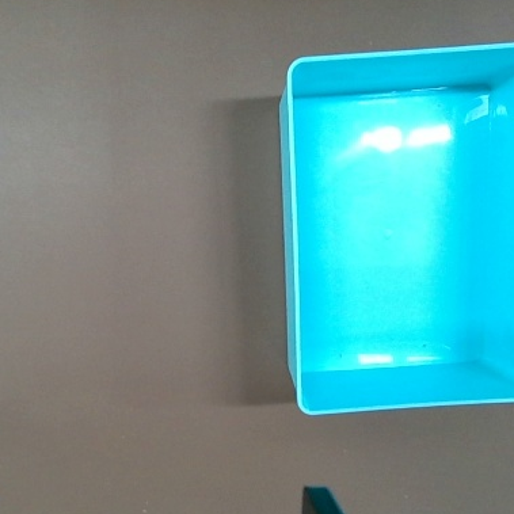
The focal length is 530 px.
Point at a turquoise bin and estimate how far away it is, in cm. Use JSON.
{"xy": [423, 155], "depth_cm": 55.8}
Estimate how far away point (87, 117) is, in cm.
55.1
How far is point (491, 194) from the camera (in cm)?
56.1
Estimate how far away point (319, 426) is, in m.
0.61
